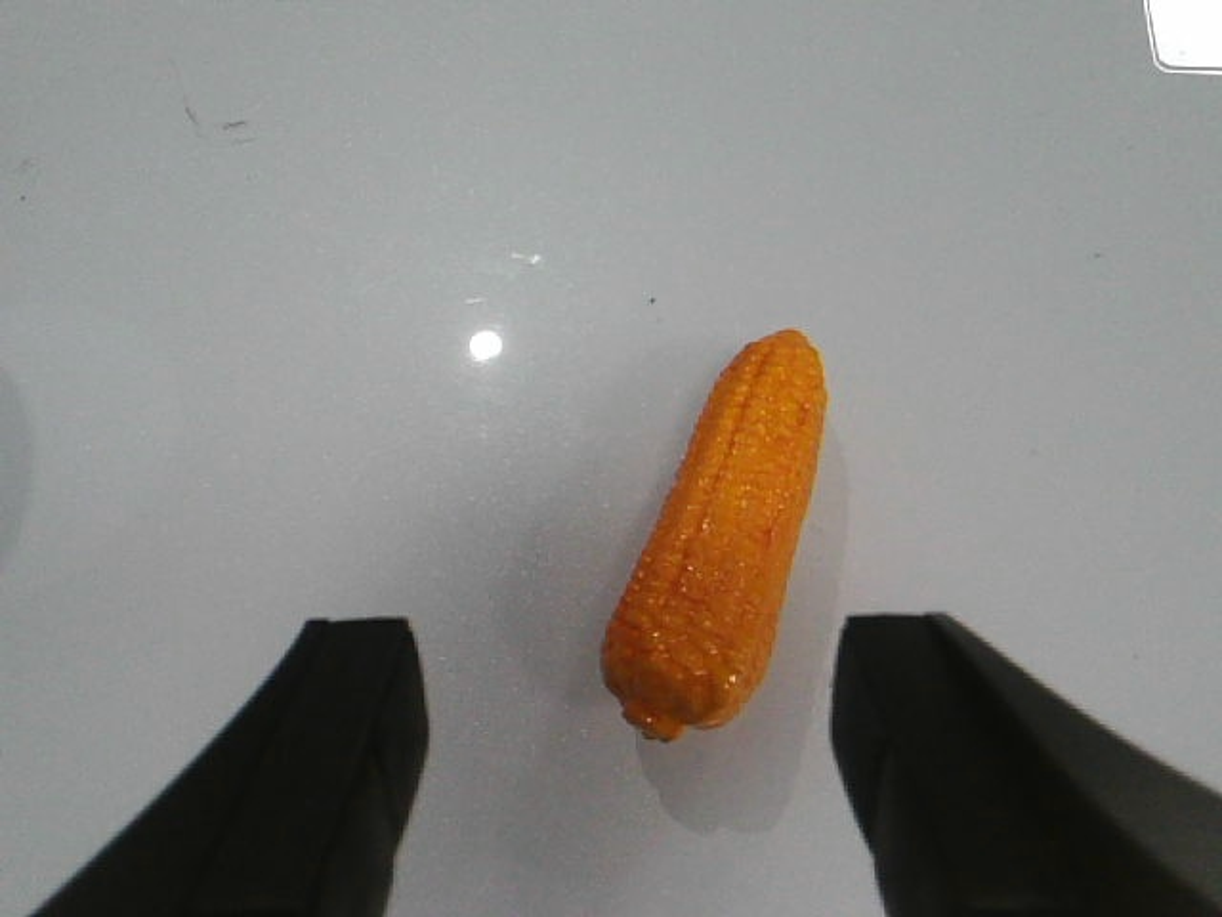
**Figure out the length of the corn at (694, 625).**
Approx. 13 centimeters

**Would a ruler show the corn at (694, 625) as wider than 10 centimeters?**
No

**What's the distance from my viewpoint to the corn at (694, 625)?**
Approx. 26 centimeters

